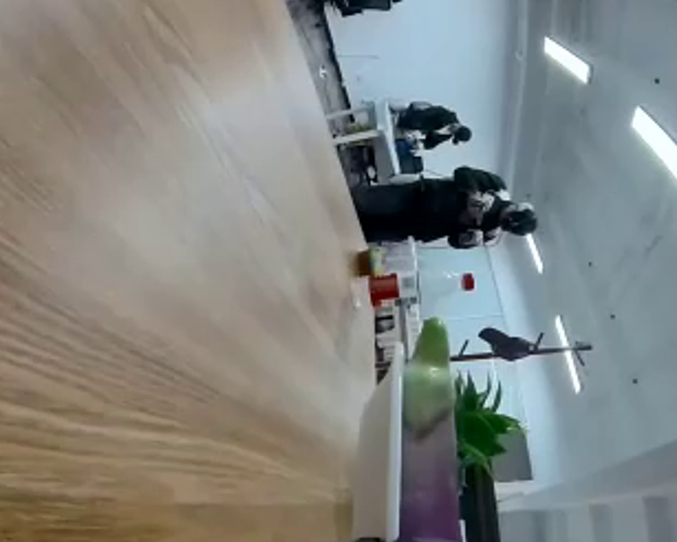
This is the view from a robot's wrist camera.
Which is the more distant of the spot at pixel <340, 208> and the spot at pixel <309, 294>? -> the spot at pixel <340, 208>
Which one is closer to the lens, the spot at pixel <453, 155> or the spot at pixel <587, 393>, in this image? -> the spot at pixel <587, 393>
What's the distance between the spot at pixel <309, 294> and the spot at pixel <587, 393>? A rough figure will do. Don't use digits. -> five hundred sixty-two centimetres
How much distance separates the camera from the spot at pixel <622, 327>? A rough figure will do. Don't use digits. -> three hundred forty centimetres
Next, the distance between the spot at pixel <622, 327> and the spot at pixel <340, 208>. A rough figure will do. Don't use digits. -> four hundred sixty-one centimetres
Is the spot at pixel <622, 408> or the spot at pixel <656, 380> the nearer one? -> the spot at pixel <656, 380>
